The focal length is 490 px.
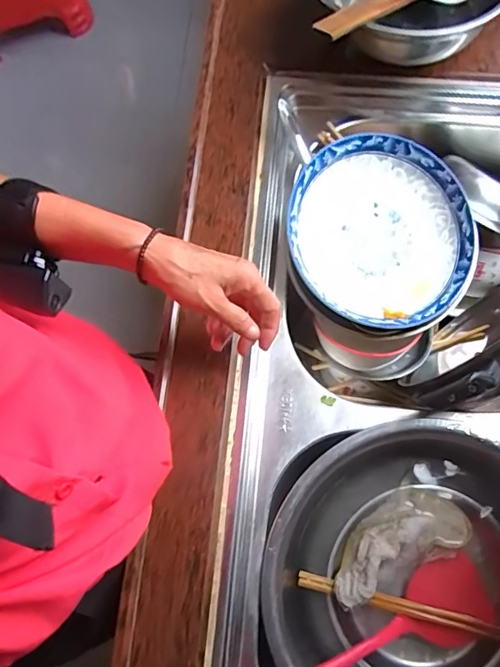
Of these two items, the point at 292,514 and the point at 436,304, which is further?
the point at 436,304

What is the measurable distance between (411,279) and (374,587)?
340 mm

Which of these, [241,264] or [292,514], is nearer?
[241,264]

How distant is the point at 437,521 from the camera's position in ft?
1.590

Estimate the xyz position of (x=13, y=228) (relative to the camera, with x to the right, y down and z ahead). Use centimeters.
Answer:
(-16.1, -6.9, 39.4)

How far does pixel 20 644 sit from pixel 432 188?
1.880 ft

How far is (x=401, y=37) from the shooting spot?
20.20 inches

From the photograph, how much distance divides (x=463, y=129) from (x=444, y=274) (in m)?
0.196

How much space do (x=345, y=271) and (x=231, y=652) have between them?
1.322 feet

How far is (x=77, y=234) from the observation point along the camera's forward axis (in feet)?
1.295

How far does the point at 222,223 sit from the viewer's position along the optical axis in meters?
0.567

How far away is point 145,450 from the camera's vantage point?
1.348ft

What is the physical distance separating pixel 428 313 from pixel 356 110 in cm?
27.2

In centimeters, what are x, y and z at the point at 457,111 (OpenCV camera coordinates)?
(26.0, -26.3, 60.3)

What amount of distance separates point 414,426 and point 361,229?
0.231 metres

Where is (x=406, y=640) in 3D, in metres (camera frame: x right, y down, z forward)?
(0.175, 0.341, 0.470)

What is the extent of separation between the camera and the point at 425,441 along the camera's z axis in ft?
1.564

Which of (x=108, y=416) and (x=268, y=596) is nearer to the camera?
(x=108, y=416)

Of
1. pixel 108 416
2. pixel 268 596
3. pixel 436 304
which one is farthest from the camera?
pixel 436 304

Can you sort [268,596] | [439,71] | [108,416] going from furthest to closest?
1. [439,71]
2. [268,596]
3. [108,416]

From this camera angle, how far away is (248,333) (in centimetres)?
43.2

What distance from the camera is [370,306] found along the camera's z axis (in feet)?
1.755

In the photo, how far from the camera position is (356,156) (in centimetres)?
55.8
